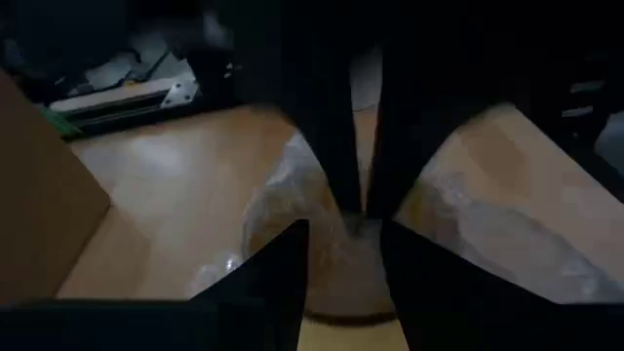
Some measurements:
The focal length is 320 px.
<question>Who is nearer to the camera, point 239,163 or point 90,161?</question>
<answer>Point 239,163.</answer>
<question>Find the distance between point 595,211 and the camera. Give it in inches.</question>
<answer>8.9 in.</answer>
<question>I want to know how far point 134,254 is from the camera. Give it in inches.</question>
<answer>11.1 in.</answer>
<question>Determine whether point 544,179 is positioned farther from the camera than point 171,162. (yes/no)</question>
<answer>No.</answer>
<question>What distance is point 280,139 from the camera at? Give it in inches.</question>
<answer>15.0 in.</answer>
